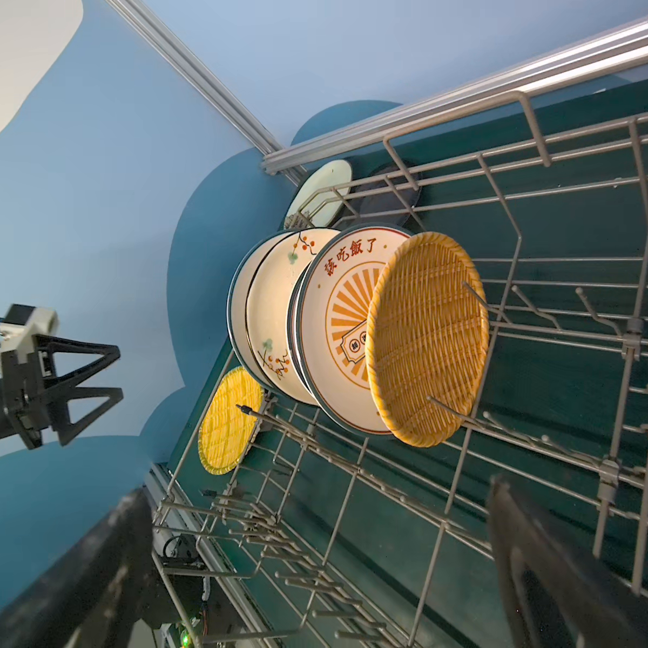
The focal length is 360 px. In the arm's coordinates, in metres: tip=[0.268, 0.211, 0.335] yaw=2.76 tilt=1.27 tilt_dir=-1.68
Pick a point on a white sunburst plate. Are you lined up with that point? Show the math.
White sunburst plate: pixel (333, 293)
Spot straight below the gripper: (577, 579)
Offset right in the picture ≈ -0.089 m
Offset up in the picture ≈ 0.211 m
Picture right, in the arm's axes = (cos(yaw), sin(yaw)) = (cos(2.76), sin(2.76)) = (-0.928, 0.372)
Picture up, in the arm's axes = (-sin(yaw), cos(yaw)) = (-0.372, -0.928)
Move = offset right * picture right + offset up * picture up = -0.089 * (-0.928, 0.372) + 0.211 * (-0.372, -0.928) = (0.004, -0.229) m
Target = tip + move = (0.268, 0.211) + (0.004, -0.229) = (0.272, -0.018) m
Length of the move = sqrt(0.004^2 + (-0.229)^2) = 0.229 m
Lined up (within 0.02 m)? 0.229 >= 0.02, so no
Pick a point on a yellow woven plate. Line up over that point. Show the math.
Yellow woven plate: pixel (427, 320)
Spot straight below the gripper: (577, 579)
Offset right in the picture ≈ -0.022 m
Offset up in the picture ≈ 0.175 m
Picture right, in the arm's axes = (cos(yaw), sin(yaw)) = (cos(2.76), sin(2.76)) = (-0.928, 0.372)
Picture up, in the arm's axes = (-sin(yaw), cos(yaw)) = (-0.372, -0.928)
Move = offset right * picture right + offset up * picture up = -0.022 * (-0.928, 0.372) + 0.175 * (-0.372, -0.928) = (-0.045, -0.171) m
Target = tip + move = (0.268, 0.211) + (-0.045, -0.171) = (0.223, 0.040) m
Length of the move = sqrt((-0.045)^2 + (-0.171)^2) = 0.177 m
Lined up before moving (within 0.02 m)? 0.177 >= 0.02, so no
